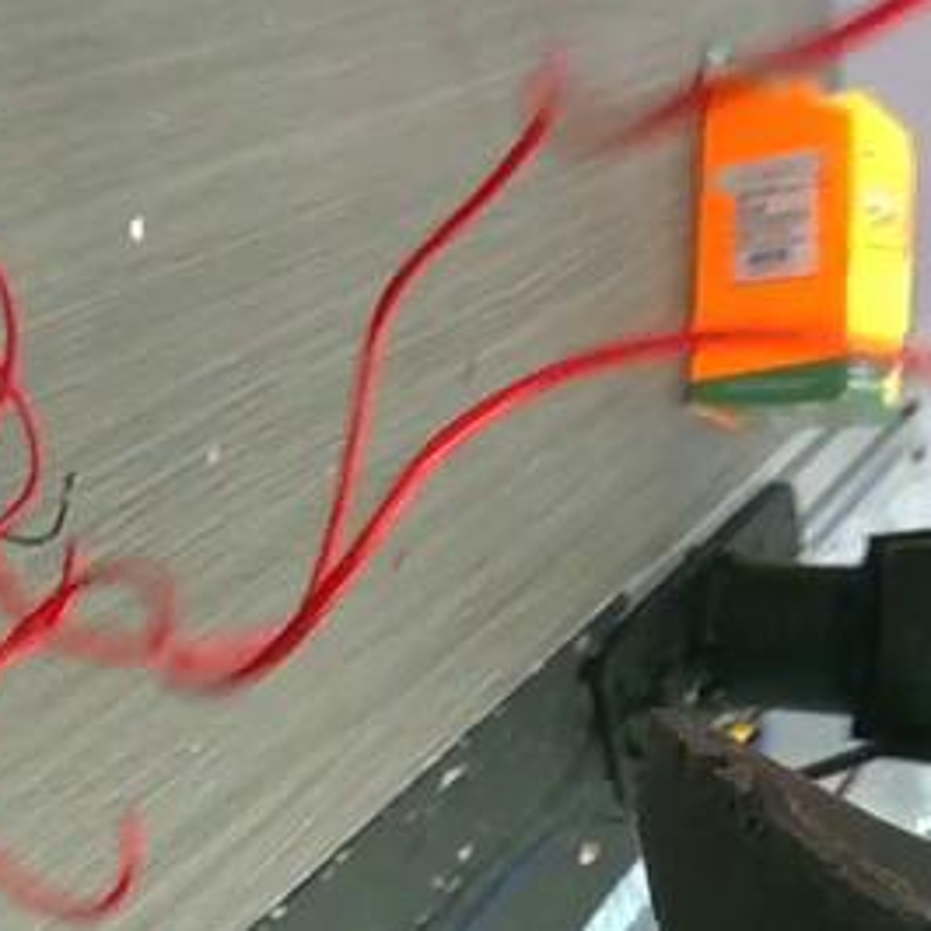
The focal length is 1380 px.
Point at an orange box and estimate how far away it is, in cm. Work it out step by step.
Location: (803, 169)
Endpoints: (798, 410), (811, 85)
Apparent size = √((811 − 798)² + (410 − 85)²) = 325 px
Physical size ≈ 13.1 cm
Distance from the camera = focal length × physical size / apparent size = 1380 × 13.1 / 325 = 55.6 cm
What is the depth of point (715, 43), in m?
0.592
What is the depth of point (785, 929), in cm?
10.6
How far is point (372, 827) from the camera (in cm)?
42.5
